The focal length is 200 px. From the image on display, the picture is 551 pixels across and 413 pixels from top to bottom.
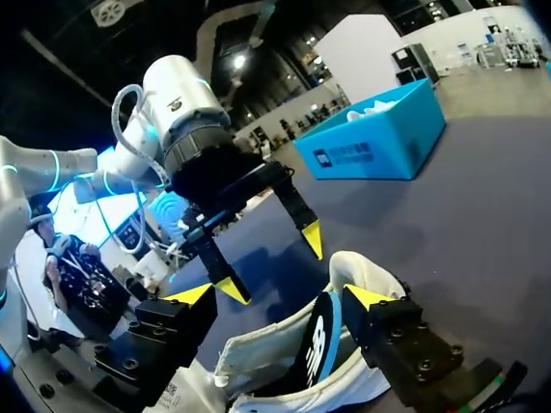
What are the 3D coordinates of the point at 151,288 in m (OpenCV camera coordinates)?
(-2.419, 1.550, 3.162)

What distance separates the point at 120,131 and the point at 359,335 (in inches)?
11.58

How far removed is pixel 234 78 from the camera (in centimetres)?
631.8

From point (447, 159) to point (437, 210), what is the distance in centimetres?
15.8

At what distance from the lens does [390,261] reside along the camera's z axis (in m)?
0.23

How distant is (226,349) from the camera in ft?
0.38

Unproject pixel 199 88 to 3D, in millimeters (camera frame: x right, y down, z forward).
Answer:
(-98, -152, 216)

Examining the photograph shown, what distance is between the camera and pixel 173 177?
145mm

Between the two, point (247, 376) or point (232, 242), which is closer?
point (247, 376)

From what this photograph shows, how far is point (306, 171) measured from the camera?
0.81m

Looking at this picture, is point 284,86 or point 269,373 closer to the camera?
point 269,373

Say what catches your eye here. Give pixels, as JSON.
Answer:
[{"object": "insole", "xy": [319, 346]}]

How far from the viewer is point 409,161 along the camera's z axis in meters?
0.32

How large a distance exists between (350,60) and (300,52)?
2.14 meters

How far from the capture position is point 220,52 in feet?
16.49

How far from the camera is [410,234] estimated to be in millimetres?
236

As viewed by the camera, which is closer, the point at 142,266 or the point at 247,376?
the point at 247,376

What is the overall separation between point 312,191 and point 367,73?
580.8 cm
